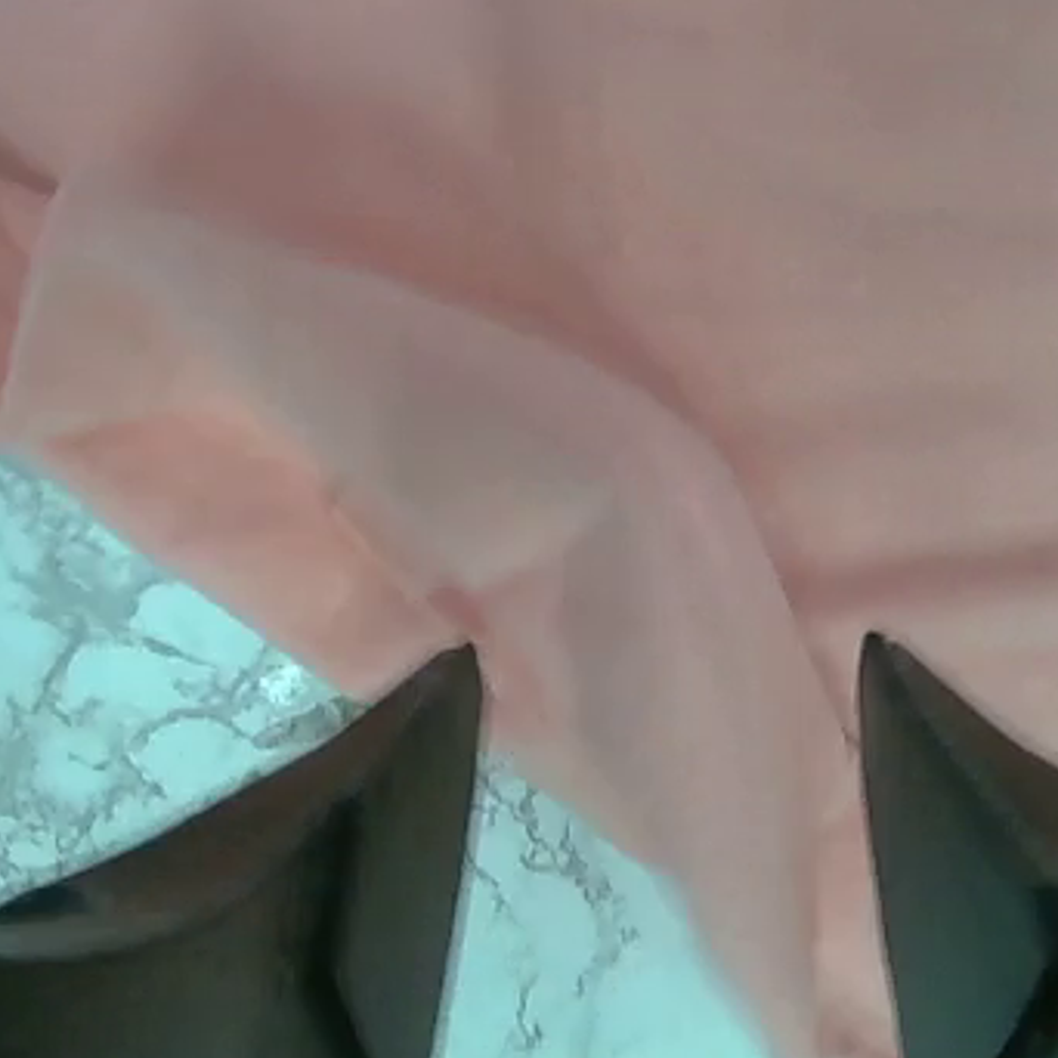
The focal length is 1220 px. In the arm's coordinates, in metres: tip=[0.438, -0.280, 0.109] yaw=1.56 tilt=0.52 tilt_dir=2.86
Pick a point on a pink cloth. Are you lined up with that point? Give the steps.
Pink cloth: pixel (666, 227)
Going straight down, the gripper lands at: (600, 437)
Error right in the picture ≈ 0.014 m
Error up in the picture ≈ 0.039 m
Picture right, in the arm's axes = (cos(yaw), sin(yaw)) = (cos(1.56), sin(1.56)) = (0.011, 1.000)
Picture up, in the arm's axes = (-sin(yaw), cos(yaw)) = (-1.000, 0.011)
Move = error right × picture right + error up × picture up = 0.014 × (0.011, 1.000) + 0.039 × (-1.000, 0.011) = (-0.039, 0.014) m
New position = tip + move = (0.438, -0.280) + (-0.039, 0.014) = (0.399, -0.266) m
Distance to move = √((-0.039)² + 0.014²) = 0.041 m
Lined up (within 0.02 m)? 0.041 ≥ 0.02, so no
